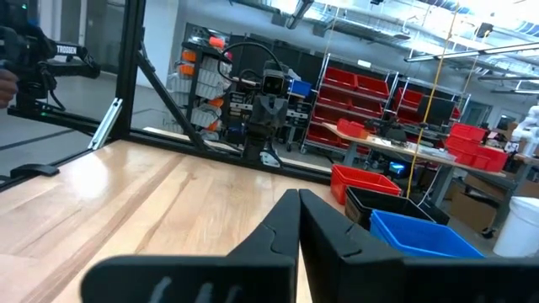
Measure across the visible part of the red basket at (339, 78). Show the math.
Physical size ≈ 49.7 cm
Edges: (325, 74), (356, 83)
Apparent size = √((356 − 325)² + (83 − 74)²) = 32 px
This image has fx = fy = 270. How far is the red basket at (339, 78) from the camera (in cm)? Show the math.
Distance from the camera = focal length × physical size / apparent size = 270 × 49.7 / 32 = 419.3 cm
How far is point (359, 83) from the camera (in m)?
4.255
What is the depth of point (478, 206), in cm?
309.1
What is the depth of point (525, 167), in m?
2.701
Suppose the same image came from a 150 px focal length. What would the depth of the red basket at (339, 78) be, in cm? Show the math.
Distance from the camera = focal length × physical size / apparent size = 150 × 49.7 / 32 = 233.0 cm
